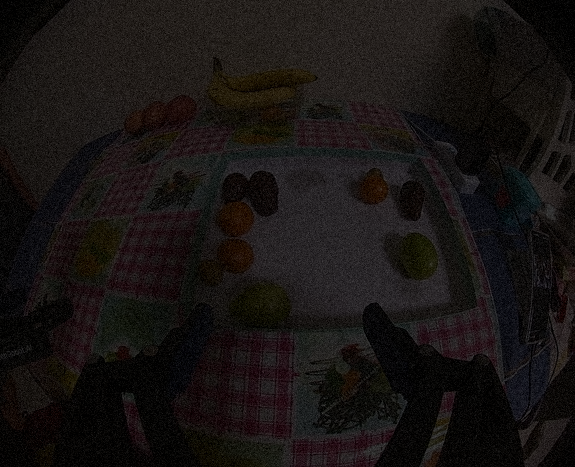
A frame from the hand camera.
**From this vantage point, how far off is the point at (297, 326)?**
Around 19.3 cm

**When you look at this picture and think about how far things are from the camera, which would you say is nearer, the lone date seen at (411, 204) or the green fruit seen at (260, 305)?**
The green fruit

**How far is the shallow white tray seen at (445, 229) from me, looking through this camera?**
Around 22.2 cm

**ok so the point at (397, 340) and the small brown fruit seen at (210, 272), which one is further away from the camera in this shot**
The small brown fruit seen at (210, 272)

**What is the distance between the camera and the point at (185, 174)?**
Around 31.7 cm

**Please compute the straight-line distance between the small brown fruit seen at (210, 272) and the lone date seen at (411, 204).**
Around 24.1 cm

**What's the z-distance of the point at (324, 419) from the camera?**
Around 14.5 cm

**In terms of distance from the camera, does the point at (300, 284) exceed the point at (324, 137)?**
Nope

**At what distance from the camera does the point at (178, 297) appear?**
Around 21.3 cm

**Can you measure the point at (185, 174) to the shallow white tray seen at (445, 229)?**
Around 38.7 cm

